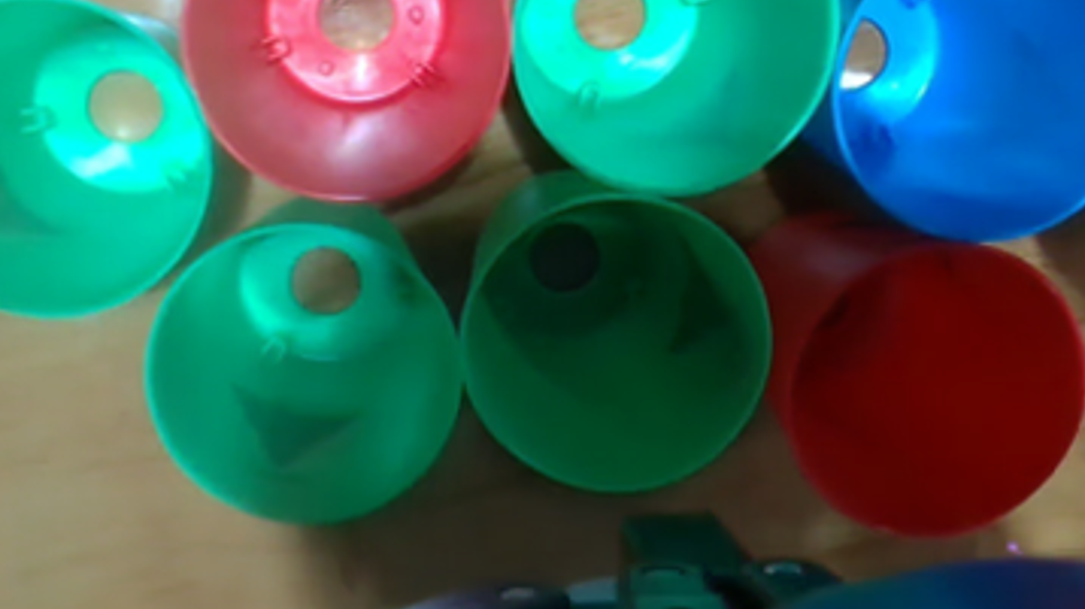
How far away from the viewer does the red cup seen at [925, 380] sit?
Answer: 405 millimeters
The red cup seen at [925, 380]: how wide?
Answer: 80 millimeters
